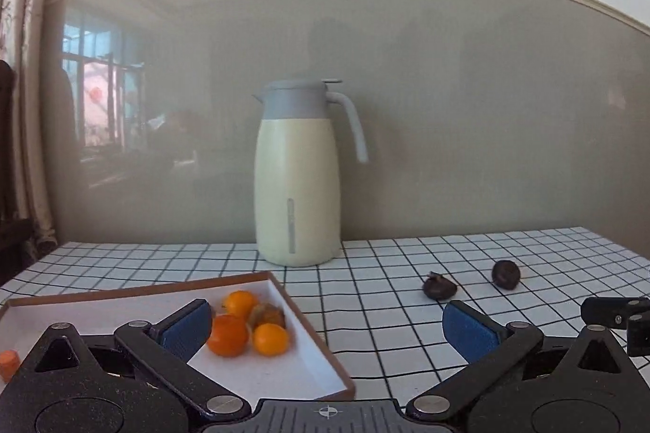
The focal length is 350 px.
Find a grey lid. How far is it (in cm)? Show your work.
Location: (295, 100)
Edge pixels: (259, 99), (326, 98)
Apparent span = sqrt((326 - 259)^2 + (99 - 98)^2) = 67 px
True span ≈ 9.9 cm
Distance = focal length * true span / apparent span = 350 * 9.9 / 67 = 51.7 cm
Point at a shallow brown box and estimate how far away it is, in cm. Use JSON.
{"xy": [324, 369], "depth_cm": 26.0}
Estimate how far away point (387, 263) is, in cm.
53.5
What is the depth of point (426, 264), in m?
0.528
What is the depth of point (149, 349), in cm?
7.9
